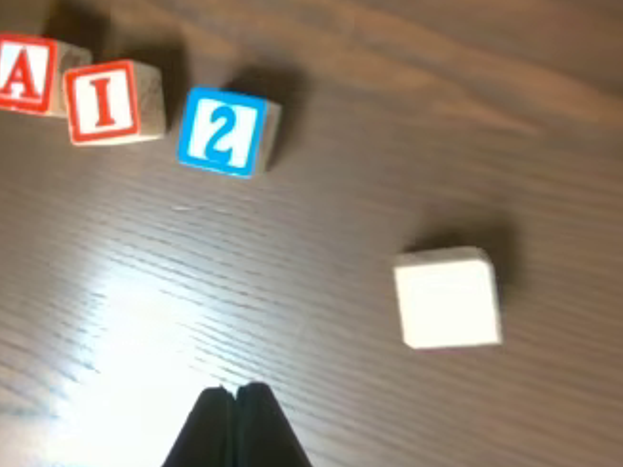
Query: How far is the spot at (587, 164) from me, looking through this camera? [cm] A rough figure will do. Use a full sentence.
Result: The range from the camera to the spot at (587, 164) is 24 centimeters.
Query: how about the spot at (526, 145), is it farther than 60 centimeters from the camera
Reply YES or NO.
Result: NO
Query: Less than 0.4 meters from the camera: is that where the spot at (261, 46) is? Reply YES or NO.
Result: YES
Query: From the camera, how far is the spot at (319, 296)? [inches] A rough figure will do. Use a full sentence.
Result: The spot at (319, 296) sits 10 inches from the camera.
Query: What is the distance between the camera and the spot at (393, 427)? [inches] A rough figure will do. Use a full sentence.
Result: The estimated depth of the spot at (393, 427) from the camera is 10 inches.
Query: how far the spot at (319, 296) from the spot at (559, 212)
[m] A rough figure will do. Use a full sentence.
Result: distance from the spot at (319, 296) to the spot at (559, 212) is roughly 0.10 meters
